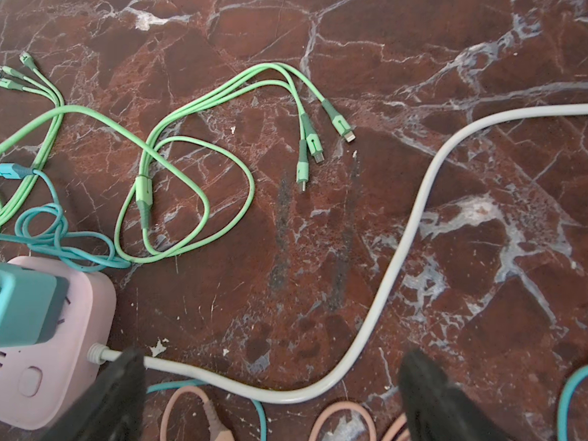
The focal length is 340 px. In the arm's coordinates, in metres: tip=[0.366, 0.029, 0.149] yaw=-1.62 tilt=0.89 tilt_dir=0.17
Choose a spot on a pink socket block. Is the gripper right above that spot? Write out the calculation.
Pink socket block: at (26, 383)
Going straight down, the gripper lands at: (322, 337)
Error right in the image ~ -0.197 m
Error up in the image ~ -0.025 m
Image right, in the arm's axes = (cos(yaw), sin(yaw)) = (cos(-1.62), sin(-1.62)) = (-0.049, -0.999)
Image up, in the arm's axes = (-sin(yaw), cos(yaw)) = (0.999, -0.049)
Move = error right * image right + error up * image up = -0.197 * (-0.049, -0.999) + (-0.025) * (0.999, -0.049) = (-0.015, 0.198) m
Goal = tip + move = (0.366, 0.029) + (-0.015, 0.198) = (0.351, 0.227) m
Distance to move = sqrt((-0.015)**2 + 0.198**2) = 0.199 m
Lined up (within 0.02 m)? 0.199 >= 0.02, so no
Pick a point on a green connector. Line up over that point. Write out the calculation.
Green connector: at (311, 136)
Going straight down, the gripper lands at: (322, 337)
Error right in the image ~ 0.003 m
Error up in the image ~ 0.131 m
Image right, in the arm's axes = (cos(yaw), sin(yaw)) = (cos(-1.62), sin(-1.62)) = (-0.049, -0.999)
Image up, in the arm's axes = (-sin(yaw), cos(yaw)) = (0.999, -0.049)
Move = error right * image right + error up * image up = 0.003 * (-0.049, -0.999) + 0.131 * (0.999, -0.049) = (0.131, -0.009) m
Goal = tip + move = (0.366, 0.029) + (0.131, -0.009) = (0.497, 0.020) m
Distance to move = sqrt(0.131**2 + (-0.009)**2) = 0.131 m
Lined up already (within 0.02 m)? 0.131 >= 0.02, so no
